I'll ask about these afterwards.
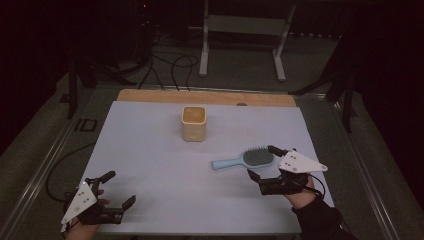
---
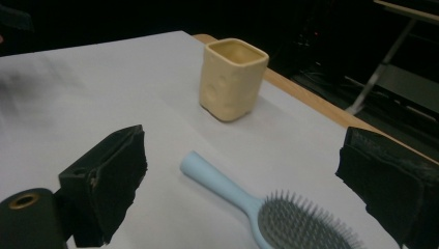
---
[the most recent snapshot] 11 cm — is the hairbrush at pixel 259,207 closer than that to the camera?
nope
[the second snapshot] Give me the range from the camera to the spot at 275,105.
45.4 cm
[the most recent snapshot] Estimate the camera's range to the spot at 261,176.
31.4 cm
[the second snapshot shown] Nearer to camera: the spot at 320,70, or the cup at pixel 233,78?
the cup at pixel 233,78
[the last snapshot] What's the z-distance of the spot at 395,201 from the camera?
6.5 cm
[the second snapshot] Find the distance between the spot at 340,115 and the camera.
50.0 cm
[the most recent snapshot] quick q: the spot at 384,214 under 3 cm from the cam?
nope
